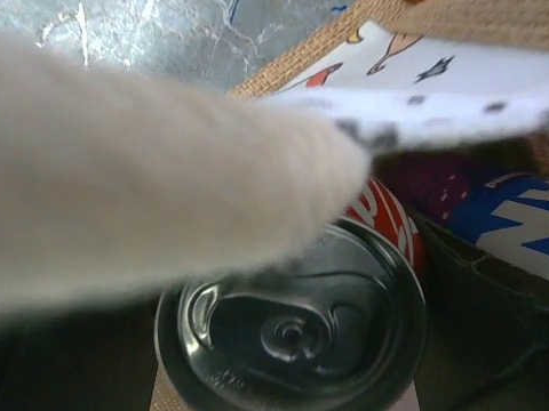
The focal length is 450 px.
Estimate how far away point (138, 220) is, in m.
0.084
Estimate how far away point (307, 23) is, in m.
0.184
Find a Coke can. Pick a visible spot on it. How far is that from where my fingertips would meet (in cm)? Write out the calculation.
Where the fingertips would meet: at (282, 216), depth: about 14.9 cm
Coke can: at (304, 347), depth: about 8.7 cm
Forward = object depth - fingertip depth = 8.7 - 14.9 = -6.2 cm
Right of the fingertips: about 0.5 cm
Down from the fingertips: about 1.9 cm
Straight-line distance = sqrt(forward^2 + right^2 + down^2) = sqrt((-6.2)^2 + 0.5^2 + 1.9^2) = 6.5 cm
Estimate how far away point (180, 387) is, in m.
0.083
